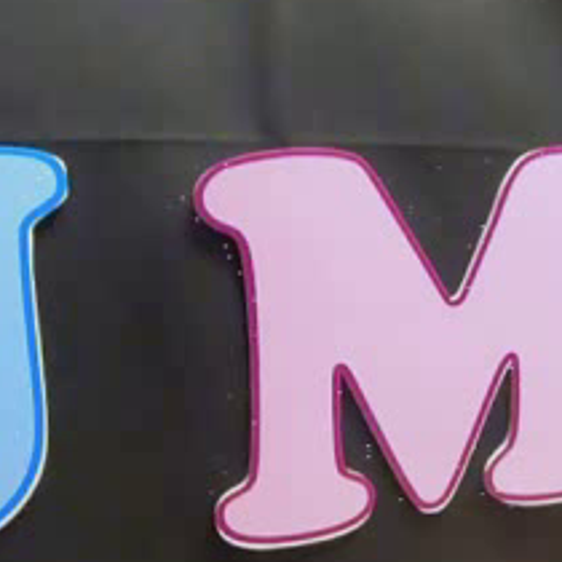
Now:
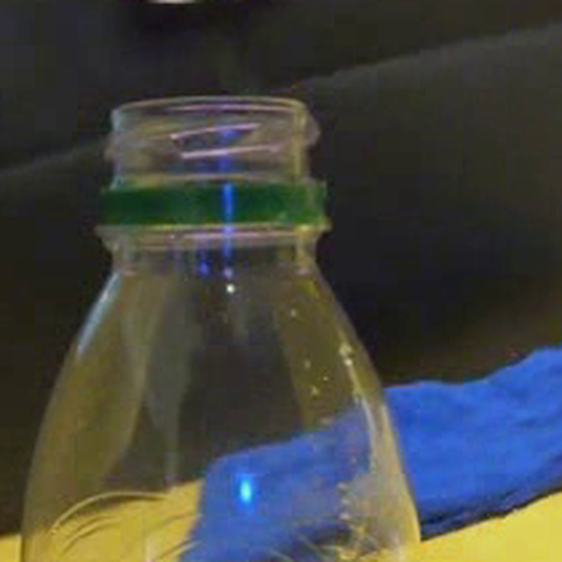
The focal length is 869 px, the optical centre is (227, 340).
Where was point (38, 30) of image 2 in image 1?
[130, 543]
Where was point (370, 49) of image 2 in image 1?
out of view
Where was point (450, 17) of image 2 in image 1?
out of view
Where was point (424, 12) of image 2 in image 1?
[432, 559]
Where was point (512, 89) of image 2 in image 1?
out of view
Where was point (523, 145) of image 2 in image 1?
out of view
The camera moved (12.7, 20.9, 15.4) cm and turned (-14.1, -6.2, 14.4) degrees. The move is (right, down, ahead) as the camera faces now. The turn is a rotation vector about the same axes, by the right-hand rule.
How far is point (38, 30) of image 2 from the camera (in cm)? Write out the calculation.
Same point in image 1: (130, 543)
Lens distortion: too large to triangulate
Depth by eye ≈ 45.3 cm
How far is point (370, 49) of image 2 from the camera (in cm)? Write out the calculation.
Same point in image 1: out of view, so can't triangulate
Depth by eye ≈ 47.5 cm
